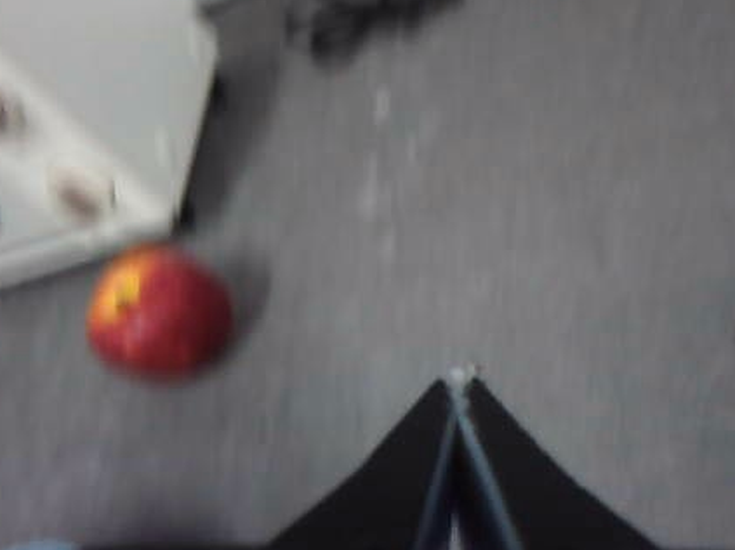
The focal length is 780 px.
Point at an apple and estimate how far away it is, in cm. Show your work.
Pixel: (158, 309)
Opposite edges: (100, 278), (218, 357)
Apparent size = √((218 - 100)² + (357 - 278)²) = 142 px
Real size ≈ 8.0 cm
Depth = focal length × real size / apparent size = 780 × 8.0 / 142 = 43.9 cm
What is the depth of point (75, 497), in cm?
44.0
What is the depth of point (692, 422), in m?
0.342
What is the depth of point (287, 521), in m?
0.383
